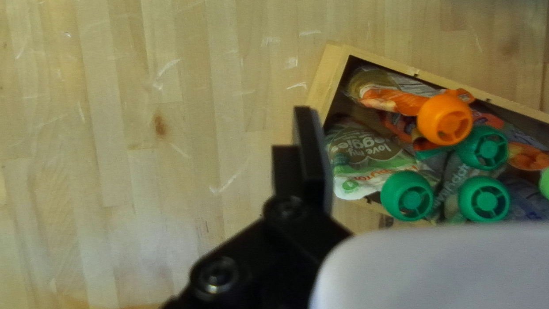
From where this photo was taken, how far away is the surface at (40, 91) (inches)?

Approximately 15.9 inches.

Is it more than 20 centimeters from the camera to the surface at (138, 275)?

yes

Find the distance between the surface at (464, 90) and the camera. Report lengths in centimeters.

It's 38.3 centimeters away.

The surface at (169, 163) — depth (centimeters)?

That's 44.5 centimeters.

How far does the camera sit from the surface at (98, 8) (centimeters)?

I'd estimate 39.2 centimeters.

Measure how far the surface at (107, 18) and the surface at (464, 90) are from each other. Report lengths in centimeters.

Roughly 31.1 centimeters.

